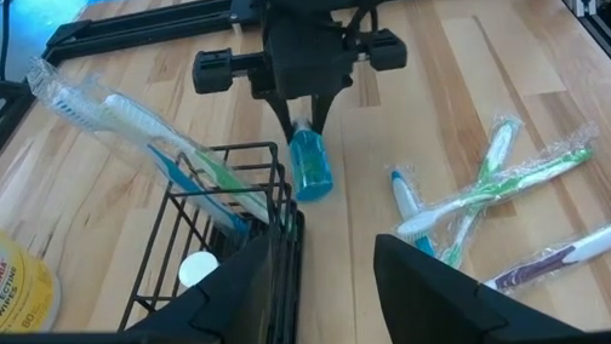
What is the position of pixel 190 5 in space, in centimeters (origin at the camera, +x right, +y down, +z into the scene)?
(-18.2, -26.3, 61.9)

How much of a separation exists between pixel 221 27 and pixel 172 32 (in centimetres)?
7.8

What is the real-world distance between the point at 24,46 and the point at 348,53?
313.5cm

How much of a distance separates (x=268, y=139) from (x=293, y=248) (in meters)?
0.148

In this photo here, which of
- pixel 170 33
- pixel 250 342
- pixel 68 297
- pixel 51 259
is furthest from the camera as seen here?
pixel 170 33

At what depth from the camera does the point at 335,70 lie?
273 millimetres

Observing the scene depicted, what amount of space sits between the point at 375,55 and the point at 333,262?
0.173 m

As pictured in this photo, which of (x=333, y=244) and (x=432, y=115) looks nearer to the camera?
(x=333, y=244)

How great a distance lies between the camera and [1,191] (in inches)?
17.33

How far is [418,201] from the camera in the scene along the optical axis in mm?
328

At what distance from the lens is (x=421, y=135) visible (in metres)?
0.383

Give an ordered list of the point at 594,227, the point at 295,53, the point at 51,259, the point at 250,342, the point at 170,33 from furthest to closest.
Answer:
1. the point at 170,33
2. the point at 51,259
3. the point at 594,227
4. the point at 295,53
5. the point at 250,342

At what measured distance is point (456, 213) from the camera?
1.002 ft

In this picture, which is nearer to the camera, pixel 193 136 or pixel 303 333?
pixel 303 333

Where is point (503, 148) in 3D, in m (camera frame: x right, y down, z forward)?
(0.172, -0.020, 0.348)

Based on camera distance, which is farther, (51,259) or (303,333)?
(51,259)

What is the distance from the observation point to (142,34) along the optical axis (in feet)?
1.960

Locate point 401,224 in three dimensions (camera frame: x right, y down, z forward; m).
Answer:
(0.078, 0.043, 0.323)

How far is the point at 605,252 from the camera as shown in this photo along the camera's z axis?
0.918ft

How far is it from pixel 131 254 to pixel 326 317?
0.620 ft

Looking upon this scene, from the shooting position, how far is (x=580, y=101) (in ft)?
1.226

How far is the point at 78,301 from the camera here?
0.328 metres

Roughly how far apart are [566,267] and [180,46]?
0.542 meters
